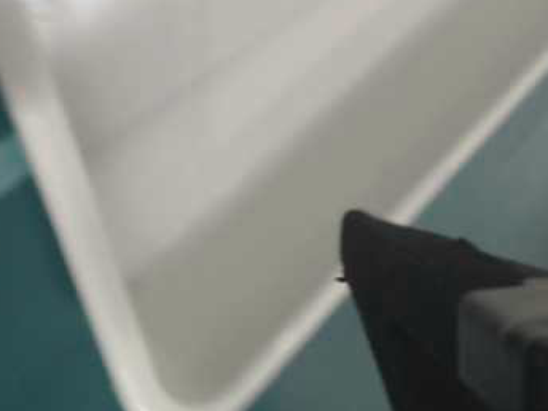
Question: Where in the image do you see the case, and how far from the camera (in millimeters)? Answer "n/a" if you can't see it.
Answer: (220, 125), 300 mm

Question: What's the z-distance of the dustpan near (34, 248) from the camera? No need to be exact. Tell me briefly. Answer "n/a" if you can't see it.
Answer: n/a

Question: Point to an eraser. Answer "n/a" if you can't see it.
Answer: n/a

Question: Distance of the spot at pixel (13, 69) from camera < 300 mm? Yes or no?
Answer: yes

